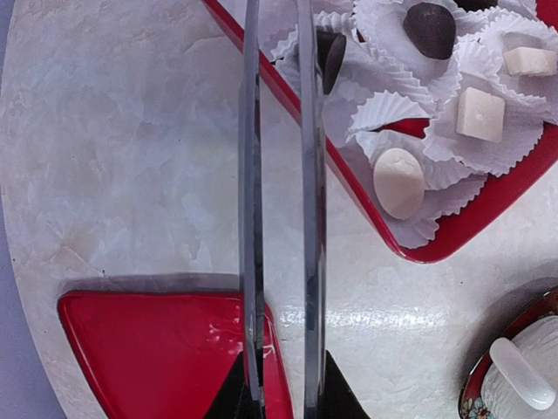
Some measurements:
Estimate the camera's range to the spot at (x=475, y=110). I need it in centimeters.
14.0 centimeters
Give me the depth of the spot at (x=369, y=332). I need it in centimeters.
19.3 centimeters
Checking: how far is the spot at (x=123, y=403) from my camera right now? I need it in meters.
0.230 meters
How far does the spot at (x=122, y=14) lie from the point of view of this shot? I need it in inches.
6.3 inches
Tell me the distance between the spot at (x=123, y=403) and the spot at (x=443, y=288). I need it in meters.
0.297 meters
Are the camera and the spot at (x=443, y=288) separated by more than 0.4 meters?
no
